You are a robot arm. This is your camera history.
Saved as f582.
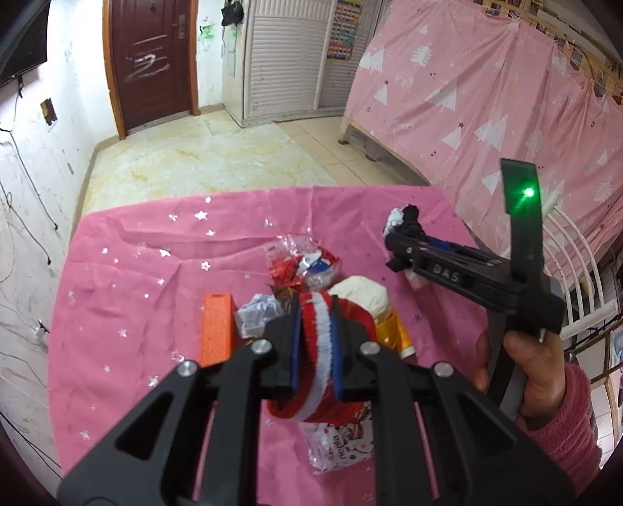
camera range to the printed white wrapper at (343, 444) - 11.9 centimetres
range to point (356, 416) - 13.6 centimetres
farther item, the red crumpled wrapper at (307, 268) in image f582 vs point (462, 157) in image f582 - point (462, 157) in image f582
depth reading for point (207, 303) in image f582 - 17.9 centimetres
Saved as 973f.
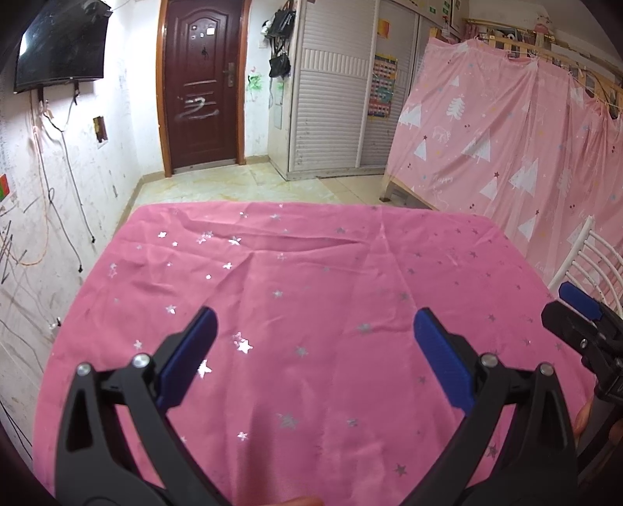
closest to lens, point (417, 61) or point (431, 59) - point (431, 59)
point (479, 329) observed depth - 17.3 centimetres
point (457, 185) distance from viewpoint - 134.7 centimetres
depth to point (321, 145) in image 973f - 210.3 centimetres
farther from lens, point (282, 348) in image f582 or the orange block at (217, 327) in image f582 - the orange block at (217, 327) in image f582
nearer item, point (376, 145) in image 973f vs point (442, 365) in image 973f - point (442, 365) in image 973f
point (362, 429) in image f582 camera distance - 12.7 centimetres
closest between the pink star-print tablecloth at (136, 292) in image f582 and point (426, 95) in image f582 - the pink star-print tablecloth at (136, 292) in image f582
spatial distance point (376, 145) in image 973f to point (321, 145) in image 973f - 67.5 centimetres
